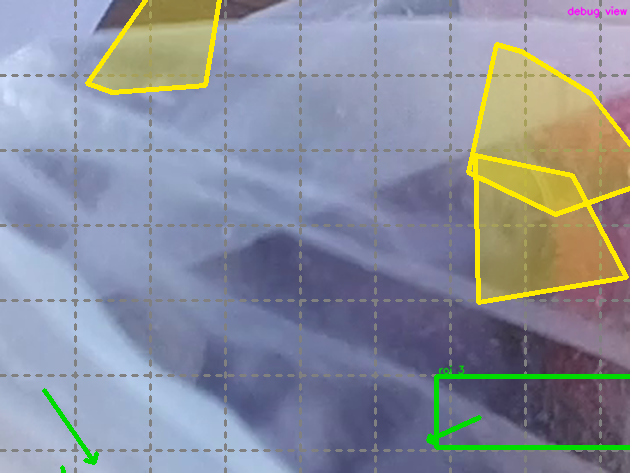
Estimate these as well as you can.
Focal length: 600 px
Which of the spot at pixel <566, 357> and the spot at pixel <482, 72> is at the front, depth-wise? The spot at pixel <566, 357>.
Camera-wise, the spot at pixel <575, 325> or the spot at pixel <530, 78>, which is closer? The spot at pixel <575, 325>.
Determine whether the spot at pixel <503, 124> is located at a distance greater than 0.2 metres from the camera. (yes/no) Yes.
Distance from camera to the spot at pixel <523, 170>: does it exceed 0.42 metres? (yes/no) No.
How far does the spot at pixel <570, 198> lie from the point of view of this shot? About 0.251 metres.
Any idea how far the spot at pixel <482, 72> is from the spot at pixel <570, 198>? About 0.083 metres.
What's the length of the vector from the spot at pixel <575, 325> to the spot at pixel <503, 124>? About 0.104 metres.
